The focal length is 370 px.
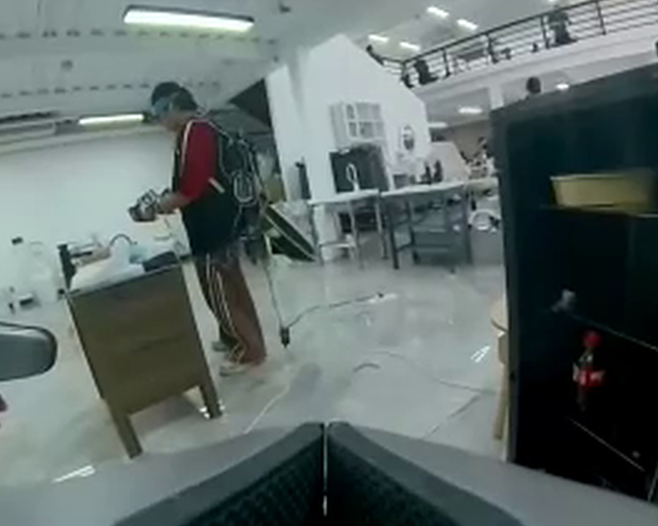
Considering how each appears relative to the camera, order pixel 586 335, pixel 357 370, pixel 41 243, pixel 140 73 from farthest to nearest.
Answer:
pixel 41 243, pixel 140 73, pixel 357 370, pixel 586 335

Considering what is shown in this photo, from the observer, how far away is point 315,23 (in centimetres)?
364.5

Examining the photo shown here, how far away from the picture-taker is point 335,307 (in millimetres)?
2880

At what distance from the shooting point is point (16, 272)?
476.1 centimetres

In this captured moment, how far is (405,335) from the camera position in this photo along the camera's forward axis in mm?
2210

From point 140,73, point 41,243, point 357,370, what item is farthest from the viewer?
point 41,243

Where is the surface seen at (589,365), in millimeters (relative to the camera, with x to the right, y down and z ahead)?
(475, 190, 599)

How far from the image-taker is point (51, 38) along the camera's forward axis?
2.767m

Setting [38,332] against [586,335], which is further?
[586,335]

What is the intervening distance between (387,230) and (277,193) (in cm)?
202.1

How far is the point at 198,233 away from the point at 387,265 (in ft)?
7.407

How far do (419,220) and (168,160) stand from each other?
430.5cm

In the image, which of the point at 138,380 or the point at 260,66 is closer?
the point at 138,380

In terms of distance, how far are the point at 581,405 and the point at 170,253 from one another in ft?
4.982

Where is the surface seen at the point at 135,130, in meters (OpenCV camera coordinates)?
(-3.133, -2.126, 5.529)

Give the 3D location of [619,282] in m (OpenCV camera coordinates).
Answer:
(0.539, 0.040, 0.600)

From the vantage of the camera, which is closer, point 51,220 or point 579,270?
point 579,270

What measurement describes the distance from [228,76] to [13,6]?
312.3 centimetres

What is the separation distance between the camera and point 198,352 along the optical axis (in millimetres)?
1601

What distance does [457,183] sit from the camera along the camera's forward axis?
10.187 ft

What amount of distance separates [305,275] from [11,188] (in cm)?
475.6

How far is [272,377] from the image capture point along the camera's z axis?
198.3cm

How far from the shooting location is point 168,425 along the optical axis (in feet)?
5.430
